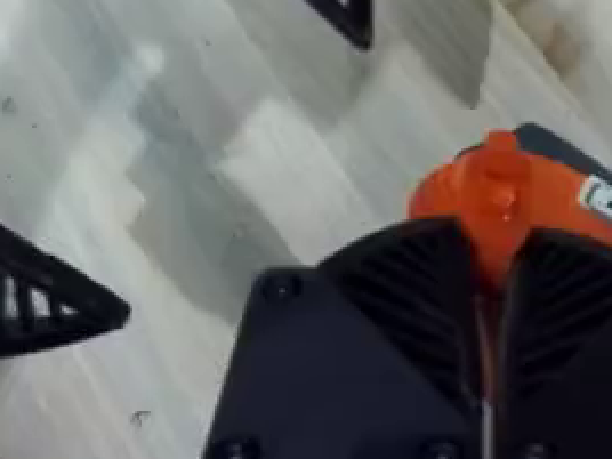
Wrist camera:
[request] Tell me the distance from the viewpoint to the spot at (131,300).
[reply] Approx. 37.8 centimeters
[request] Give the depth of the spot at (384,94) relative to the camera.
[reply] Approx. 33.6 centimeters
[request] From where this photo was taken, how far away is the spot at (151,396)?
[reply] Approx. 37.3 centimeters
[request] Would you say the spot at (156,261) or the spot at (533,17) is farther from the camera?
[reply] The spot at (156,261)
[request] Need depth of the spot at (133,254) from the camera.
[reply] Approx. 37.8 centimeters
[request] How much distance separates the camera from the spot at (517,90)?
[reply] Approx. 31.5 centimeters
[request] In three-dimensional space, how far apart are the spot at (151,396) and the spot at (533,17)?
[reply] Approx. 22.0 centimeters
